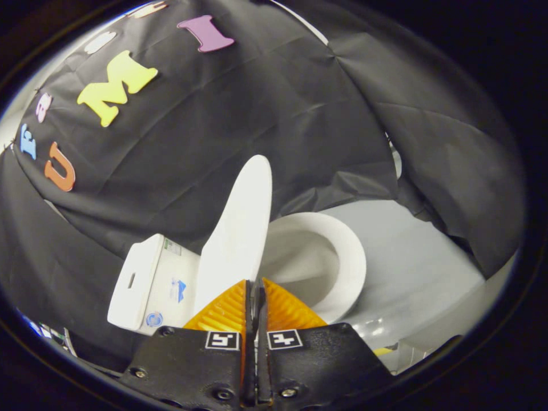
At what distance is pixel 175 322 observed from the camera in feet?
1.04

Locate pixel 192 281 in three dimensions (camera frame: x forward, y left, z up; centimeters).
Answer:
(47.3, 24.3, -26.5)

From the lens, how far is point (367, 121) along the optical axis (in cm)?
75.0

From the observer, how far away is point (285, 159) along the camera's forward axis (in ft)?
3.11

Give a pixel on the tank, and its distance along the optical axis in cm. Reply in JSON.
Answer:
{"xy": [141, 285], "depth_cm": 32.7}

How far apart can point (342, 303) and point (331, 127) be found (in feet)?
2.78

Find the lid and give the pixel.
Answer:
(238, 228)

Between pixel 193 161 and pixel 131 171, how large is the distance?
1.235 feet

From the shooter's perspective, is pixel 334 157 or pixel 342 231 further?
pixel 334 157

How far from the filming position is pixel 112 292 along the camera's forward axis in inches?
29.64

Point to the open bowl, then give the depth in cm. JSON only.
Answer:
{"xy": [341, 257], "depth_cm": 37.1}

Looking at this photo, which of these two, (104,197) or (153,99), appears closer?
(153,99)

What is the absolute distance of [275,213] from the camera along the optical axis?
3.888ft

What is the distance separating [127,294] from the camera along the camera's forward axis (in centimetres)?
31.1

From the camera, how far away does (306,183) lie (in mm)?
1067

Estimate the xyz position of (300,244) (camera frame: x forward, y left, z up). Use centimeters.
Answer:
(49.7, -7.5, -12.3)

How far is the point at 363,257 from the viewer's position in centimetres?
34.3

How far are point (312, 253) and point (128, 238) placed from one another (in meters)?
1.35

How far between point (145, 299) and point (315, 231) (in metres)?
0.47

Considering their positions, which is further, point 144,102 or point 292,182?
point 292,182
